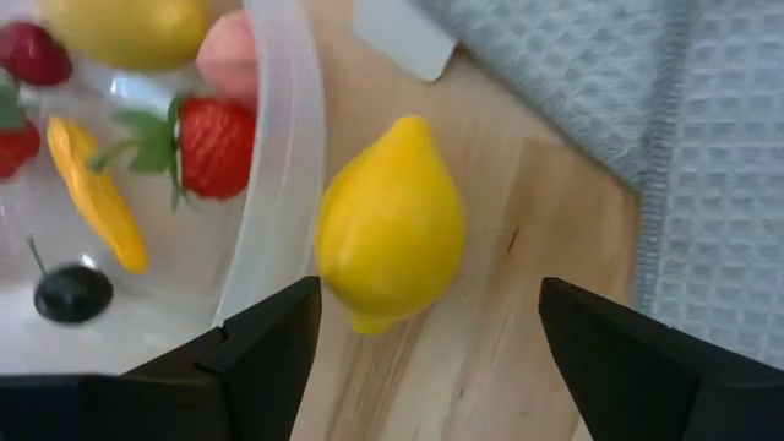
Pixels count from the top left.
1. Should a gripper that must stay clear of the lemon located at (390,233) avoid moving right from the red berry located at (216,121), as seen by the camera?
Yes.
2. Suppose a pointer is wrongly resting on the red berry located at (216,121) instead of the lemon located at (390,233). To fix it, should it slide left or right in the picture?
Right.
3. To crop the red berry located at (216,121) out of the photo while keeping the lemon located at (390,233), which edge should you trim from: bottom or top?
Top.
